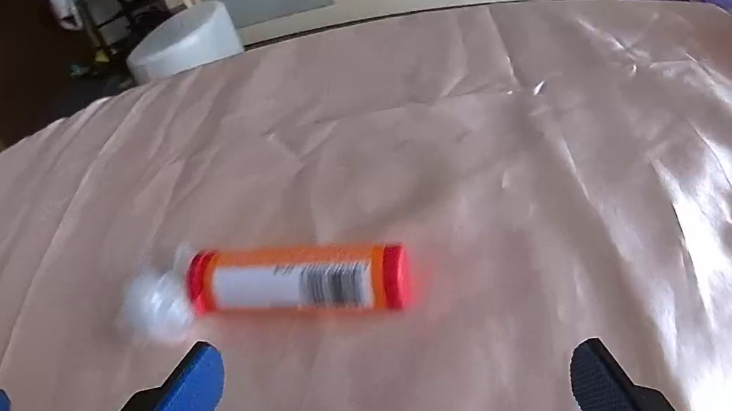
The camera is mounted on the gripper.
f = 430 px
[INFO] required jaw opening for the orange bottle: 26 mm
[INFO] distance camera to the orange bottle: 169 mm
